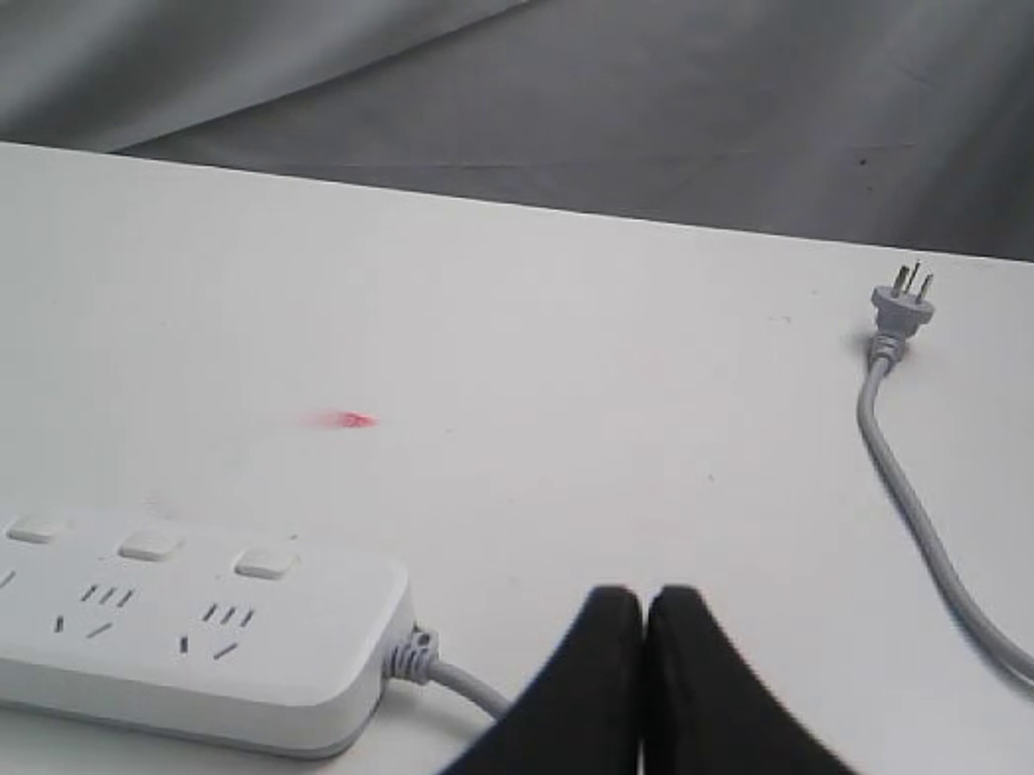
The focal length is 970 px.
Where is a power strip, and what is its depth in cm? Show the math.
Location: (208, 633)
Edge pixels: (178, 733), (213, 529)
Size in the image = sqrt((213 - 178)**2 + (733 - 529)**2) = 207 px
Real size ~ 6.8 cm
Distance = focal length * real size / size in the image = 970 * 6.8 / 207 = 31.9 cm
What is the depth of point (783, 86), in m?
1.135
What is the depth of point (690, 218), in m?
1.235
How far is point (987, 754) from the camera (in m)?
0.322
